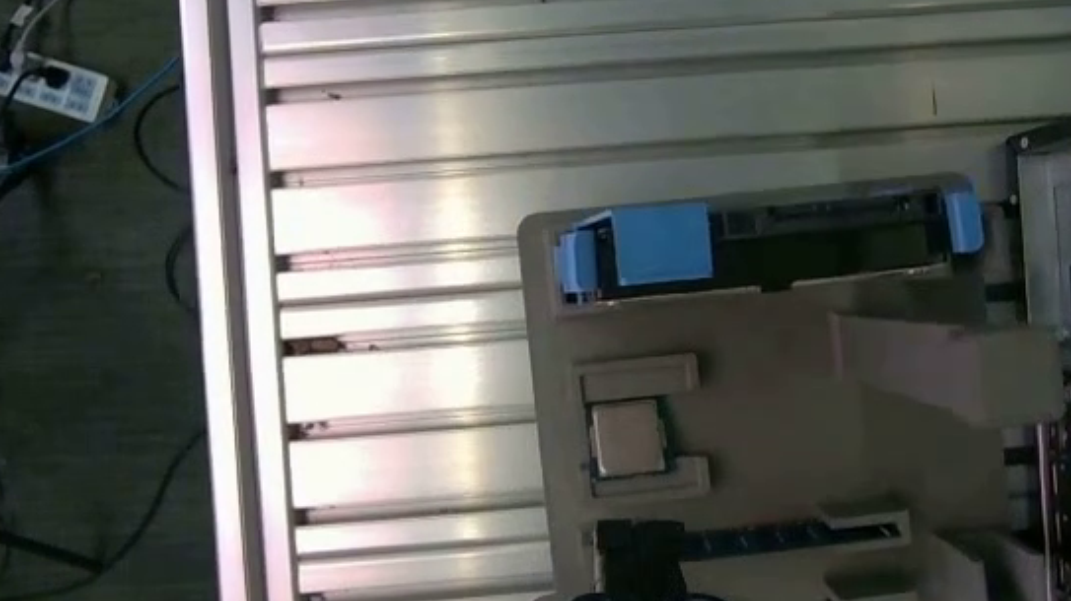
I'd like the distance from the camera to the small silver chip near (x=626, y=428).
14.0 inches.
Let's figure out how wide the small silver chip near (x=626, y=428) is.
1.2 inches.
